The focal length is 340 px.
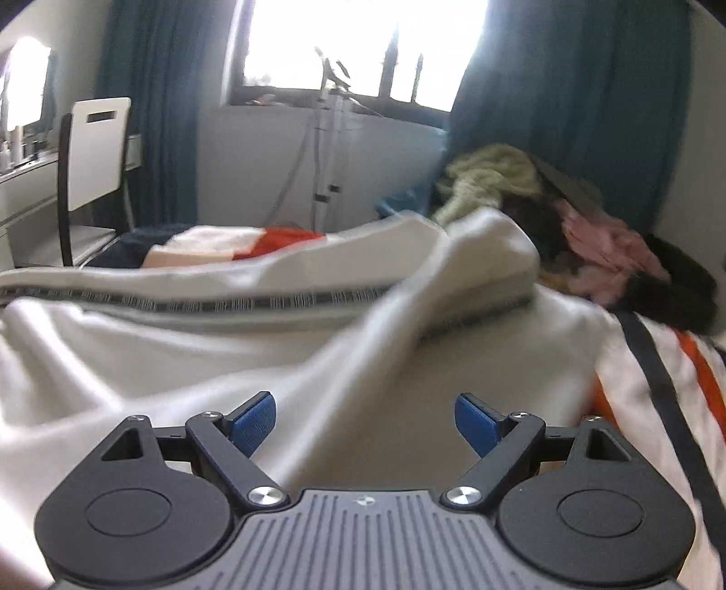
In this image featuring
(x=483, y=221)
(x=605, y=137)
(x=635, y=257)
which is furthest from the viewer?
(x=605, y=137)

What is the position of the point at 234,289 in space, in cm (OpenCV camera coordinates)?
(-11.5, -2.5, 28.6)

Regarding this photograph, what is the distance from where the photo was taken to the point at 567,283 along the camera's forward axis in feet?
3.239

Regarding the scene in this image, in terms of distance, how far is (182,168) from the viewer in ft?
4.394

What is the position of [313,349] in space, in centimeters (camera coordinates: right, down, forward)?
(-3.9, 2.5, 26.2)

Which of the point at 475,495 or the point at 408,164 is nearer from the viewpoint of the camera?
the point at 475,495

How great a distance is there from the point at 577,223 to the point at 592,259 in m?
0.143

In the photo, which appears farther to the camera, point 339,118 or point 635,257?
point 339,118

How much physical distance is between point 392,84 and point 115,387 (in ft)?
5.253

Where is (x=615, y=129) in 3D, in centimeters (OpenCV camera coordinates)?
(122.2, -91.4, 110.9)

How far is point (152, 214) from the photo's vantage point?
1397 millimetres

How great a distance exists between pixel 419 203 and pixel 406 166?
235mm

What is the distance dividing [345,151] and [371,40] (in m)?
0.606

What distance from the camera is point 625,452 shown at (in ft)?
0.226

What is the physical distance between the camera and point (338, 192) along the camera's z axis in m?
1.411

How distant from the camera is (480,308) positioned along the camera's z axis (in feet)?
0.827

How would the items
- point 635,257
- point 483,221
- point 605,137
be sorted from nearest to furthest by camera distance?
point 483,221
point 635,257
point 605,137

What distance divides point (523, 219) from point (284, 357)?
1063 millimetres

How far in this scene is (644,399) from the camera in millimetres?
327

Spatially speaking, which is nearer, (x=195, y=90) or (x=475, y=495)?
(x=475, y=495)

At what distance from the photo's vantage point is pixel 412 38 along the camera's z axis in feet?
3.809

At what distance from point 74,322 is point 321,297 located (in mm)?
243

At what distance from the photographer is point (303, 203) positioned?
147.2cm
